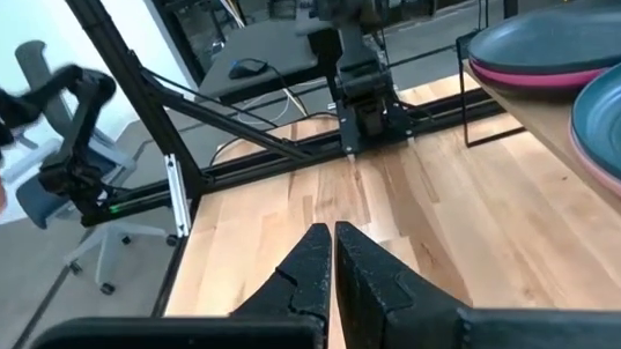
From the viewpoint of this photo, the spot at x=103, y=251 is 201.8 cm away.
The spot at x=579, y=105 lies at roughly 30.7 cm from the camera.
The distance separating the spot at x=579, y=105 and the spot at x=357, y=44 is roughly 39.3 cm.
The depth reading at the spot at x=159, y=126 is 65.5 cm.
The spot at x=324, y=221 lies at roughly 58.4 cm from the camera.
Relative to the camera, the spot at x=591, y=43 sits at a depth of 42.3 cm.
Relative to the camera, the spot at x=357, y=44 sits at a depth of 63.6 cm.
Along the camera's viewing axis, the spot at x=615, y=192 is 27.8 cm out.
